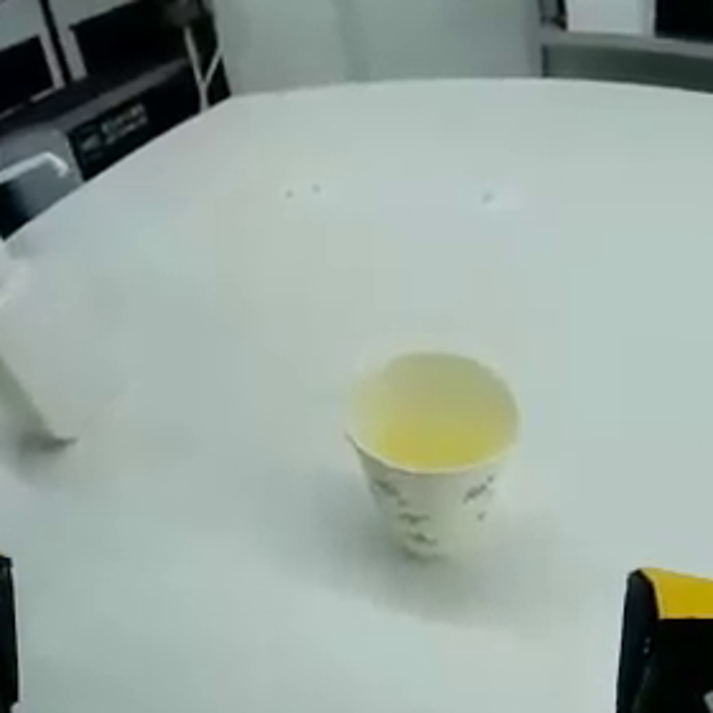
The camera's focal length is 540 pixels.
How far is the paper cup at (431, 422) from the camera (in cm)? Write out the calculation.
Actual size ≈ 8.4 cm
Opposite edges: (394, 529), (455, 357)
Size in the image = √((455 − 394)² + (529 − 357)²) = 182 px
Depth = focal length × actual size / size in the image = 540 × 8.4 / 182 = 24.9 cm
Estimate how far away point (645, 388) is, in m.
0.294
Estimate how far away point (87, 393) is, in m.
0.379
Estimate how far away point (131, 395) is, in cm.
40.0
